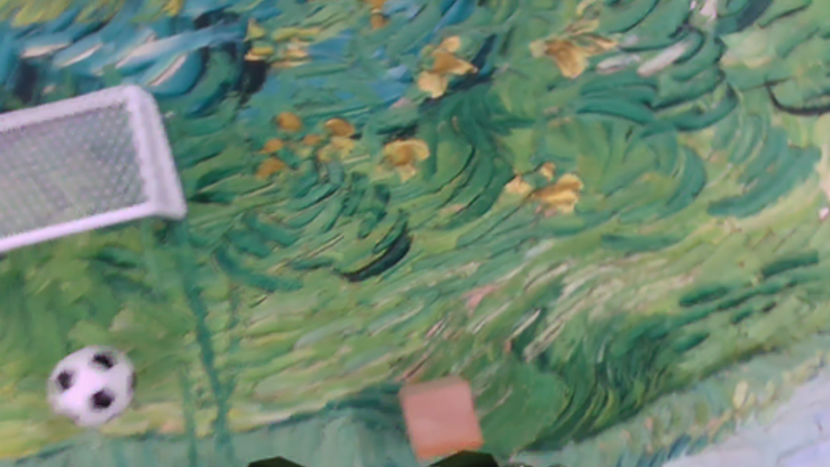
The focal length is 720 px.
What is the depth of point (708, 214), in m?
0.362
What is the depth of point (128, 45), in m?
0.346
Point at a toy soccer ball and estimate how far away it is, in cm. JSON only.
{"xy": [91, 384], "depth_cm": 31.6}
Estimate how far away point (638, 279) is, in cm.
36.1
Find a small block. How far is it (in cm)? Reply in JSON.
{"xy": [438, 407], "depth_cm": 33.0}
